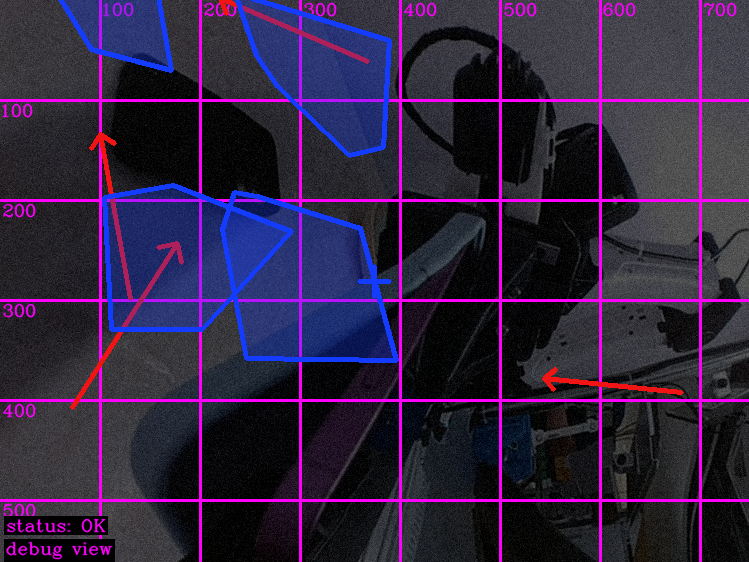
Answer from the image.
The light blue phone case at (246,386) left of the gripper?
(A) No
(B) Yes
(B)

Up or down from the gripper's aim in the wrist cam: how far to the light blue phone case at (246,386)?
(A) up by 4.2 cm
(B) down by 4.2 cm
(A)

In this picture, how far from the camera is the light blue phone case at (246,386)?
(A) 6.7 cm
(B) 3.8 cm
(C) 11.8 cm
(A)

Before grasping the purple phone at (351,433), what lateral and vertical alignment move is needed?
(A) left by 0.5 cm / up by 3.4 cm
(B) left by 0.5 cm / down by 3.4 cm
(A)

